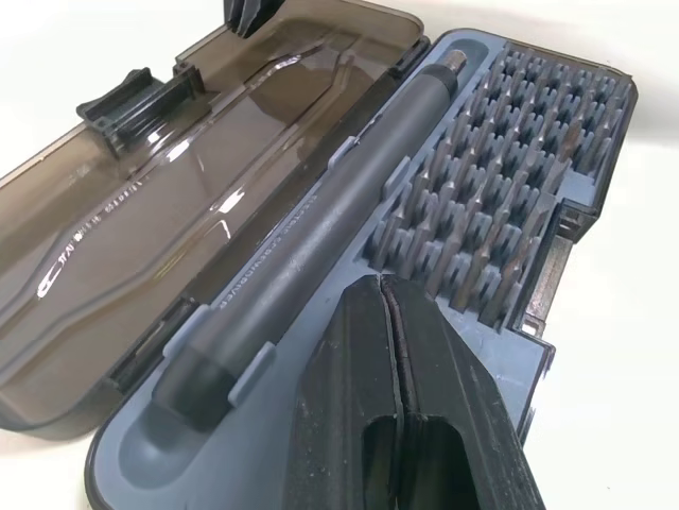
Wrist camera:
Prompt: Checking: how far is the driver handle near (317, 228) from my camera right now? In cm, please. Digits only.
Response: 12.1

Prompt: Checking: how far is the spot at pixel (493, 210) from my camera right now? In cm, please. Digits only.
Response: 13.8

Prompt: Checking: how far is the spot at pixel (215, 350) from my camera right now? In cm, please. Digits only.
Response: 9.8

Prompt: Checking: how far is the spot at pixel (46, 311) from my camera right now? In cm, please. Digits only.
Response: 12.5

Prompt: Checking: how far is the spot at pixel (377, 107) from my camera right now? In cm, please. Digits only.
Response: 17.2

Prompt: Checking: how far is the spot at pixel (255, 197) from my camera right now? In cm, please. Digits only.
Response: 14.4

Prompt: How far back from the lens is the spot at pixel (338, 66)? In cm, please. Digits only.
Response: 19.3

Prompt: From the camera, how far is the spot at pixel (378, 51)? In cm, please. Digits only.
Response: 19.7

